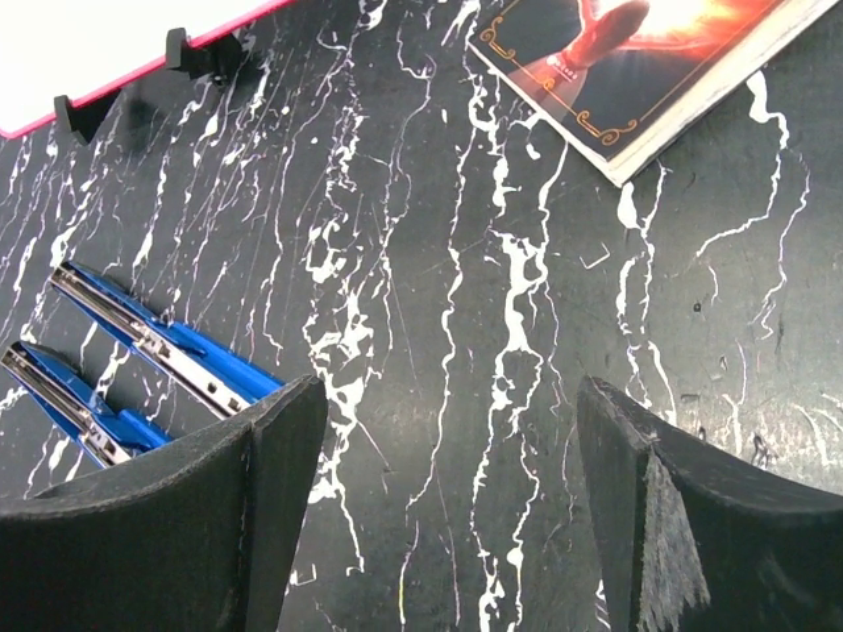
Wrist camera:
forward distance from the fingertips along the approach axis to the book	191 mm
the book side relative to gripper (left/right)	Right
